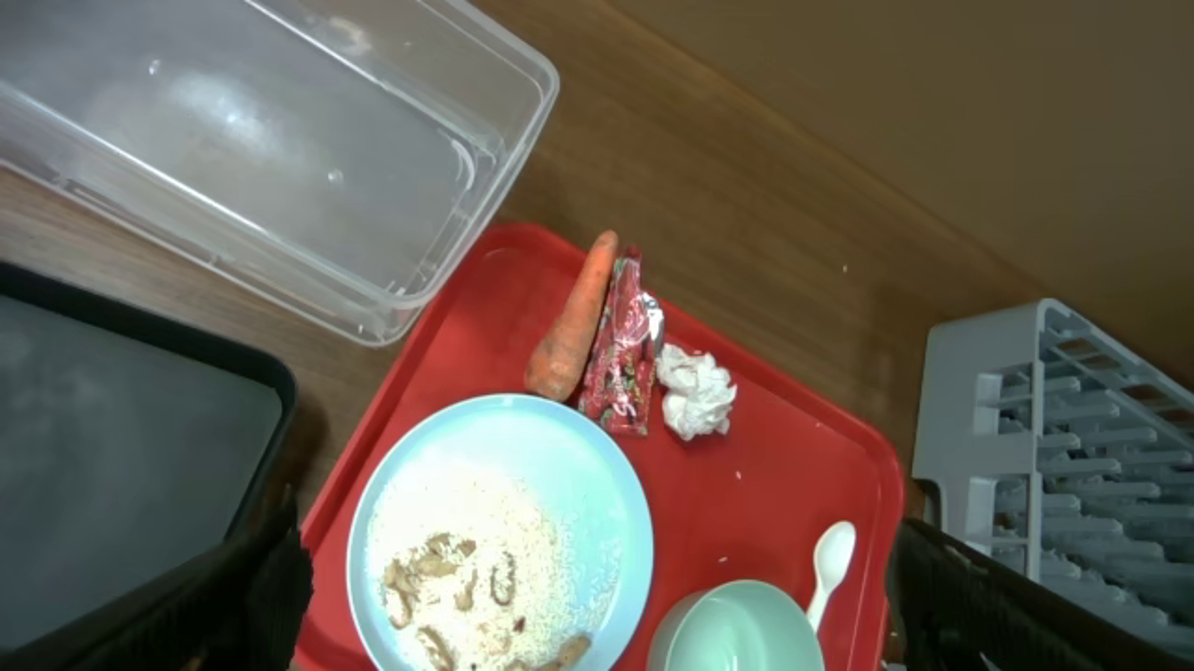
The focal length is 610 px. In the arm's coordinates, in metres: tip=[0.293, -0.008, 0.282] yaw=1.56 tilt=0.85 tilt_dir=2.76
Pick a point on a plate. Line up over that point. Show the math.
Plate: at (515, 435)
Where the gripper would land: (401, 539)
Offset right in the picture ~ 0.064 m
Offset up in the picture ~ 0.065 m
Picture right, in the arm's axes = (cos(yaw), sin(yaw)) = (cos(1.56), sin(1.56)) = (0.011, 1.000)
Picture up, in the arm's axes = (-sin(yaw), cos(yaw)) = (-1.000, 0.011)
Move = offset right * picture right + offset up * picture up = 0.064 * (0.011, 1.000) + 0.065 * (-1.000, 0.011) = (-0.064, 0.065) m
Target = tip + move = (0.293, -0.008) + (-0.064, 0.065) = (0.229, 0.057) m
Length of the move = sqrt((-0.064)**2 + 0.065**2) = 0.091 m
Lined up to begin with (within 0.02 m)? 0.091 >= 0.02, so no
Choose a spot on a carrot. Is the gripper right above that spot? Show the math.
Carrot: at (556, 362)
Where the gripper would land: (401, 539)
Offset right in the picture ~ 0.082 m
Offset up in the picture ~ 0.108 m
Picture right, in the arm's axes = (cos(yaw), sin(yaw)) = (cos(1.56), sin(1.56)) = (0.011, 1.000)
Picture up, in the arm's axes = (-sin(yaw), cos(yaw)) = (-1.000, 0.011)
Move = offset right * picture right + offset up * picture up = 0.082 * (0.011, 1.000) + 0.108 * (-1.000, 0.011) = (-0.107, 0.083) m
Target = tip + move = (0.293, -0.008) + (-0.107, 0.083) = (0.186, 0.075) m
Length of the move = sqrt((-0.107)**2 + 0.083**2) = 0.135 m
Lined up (within 0.02 m)? 0.135 >= 0.02, so no
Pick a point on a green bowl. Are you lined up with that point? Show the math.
Green bowl: at (735, 627)
Where the gripper would land: (401, 539)
Offset right in the picture ~ 0.228 m
Offset up in the picture ~ -0.056 m
Picture right, in the arm's axes = (cos(yaw), sin(yaw)) = (cos(1.56), sin(1.56)) = (0.011, 1.000)
Picture up, in the arm's axes = (-sin(yaw), cos(yaw)) = (-1.000, 0.011)
Move = offset right * picture right + offset up * picture up = 0.228 * (0.011, 1.000) + (-0.056) * (-1.000, 0.011) = (0.059, 0.227) m
Target = tip + move = (0.293, -0.008) + (0.059, 0.227) = (0.352, 0.219) m
Length of the move = sqrt(0.059**2 + 0.227**2) = 0.235 m
Lined up (within 0.02 m)? 0.235 >= 0.02, so no
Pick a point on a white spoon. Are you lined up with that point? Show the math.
White spoon: at (834, 547)
Where the gripper would land: (401, 539)
Offset right in the picture ~ 0.321 m
Offset up in the picture ~ -0.004 m
Picture right, in the arm's axes = (cos(yaw), sin(yaw)) = (cos(1.56), sin(1.56)) = (0.011, 1.000)
Picture up, in the arm's axes = (-sin(yaw), cos(yaw)) = (-1.000, 0.011)
Move = offset right * picture right + offset up * picture up = 0.321 * (0.011, 1.000) + (-0.004) * (-1.000, 0.011) = (0.008, 0.321) m
Target = tip + move = (0.293, -0.008) + (0.008, 0.321) = (0.301, 0.313) m
Length of the move = sqrt(0.008**2 + 0.321**2) = 0.321 m
Lined up (within 0.02 m)? 0.321 >= 0.02, so no
